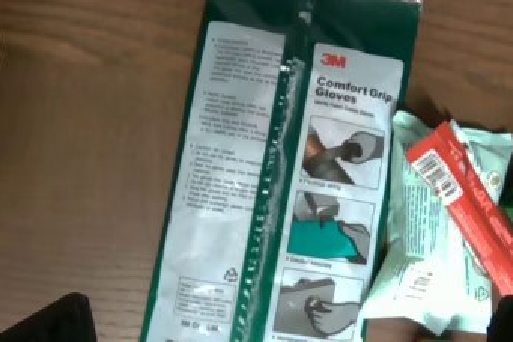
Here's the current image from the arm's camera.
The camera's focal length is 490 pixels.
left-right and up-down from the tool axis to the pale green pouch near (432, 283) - right: 85 mm and down: 124 mm
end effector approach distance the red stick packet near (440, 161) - 182 mm
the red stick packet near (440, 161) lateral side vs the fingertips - right
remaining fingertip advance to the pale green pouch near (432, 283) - 152 mm
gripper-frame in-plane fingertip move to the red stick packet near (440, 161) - right: 88 mm and down: 59 mm
